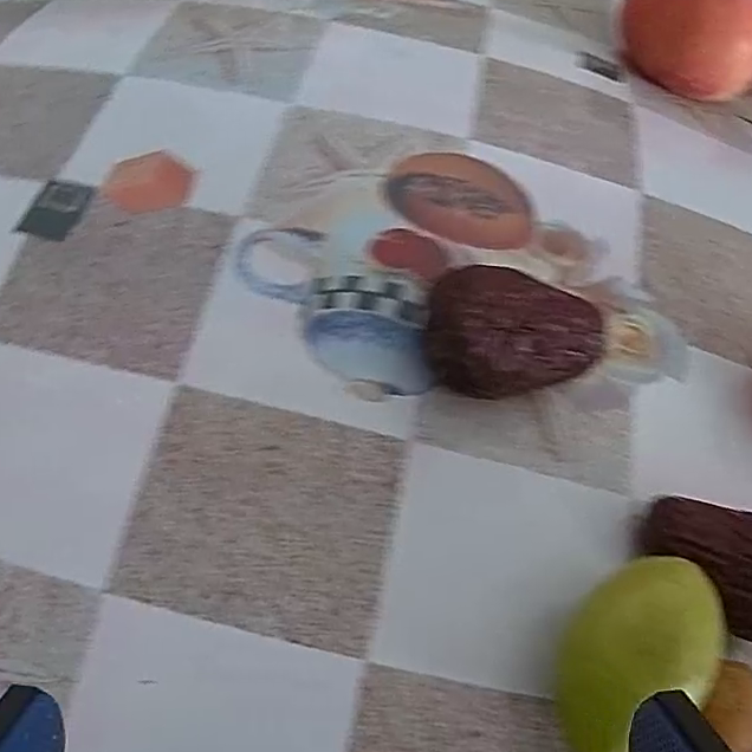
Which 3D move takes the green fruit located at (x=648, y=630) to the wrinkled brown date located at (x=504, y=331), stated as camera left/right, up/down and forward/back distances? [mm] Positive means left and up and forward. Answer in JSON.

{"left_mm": 26, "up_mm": 71, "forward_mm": 32}

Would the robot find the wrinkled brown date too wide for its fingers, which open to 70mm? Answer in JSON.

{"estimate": false}

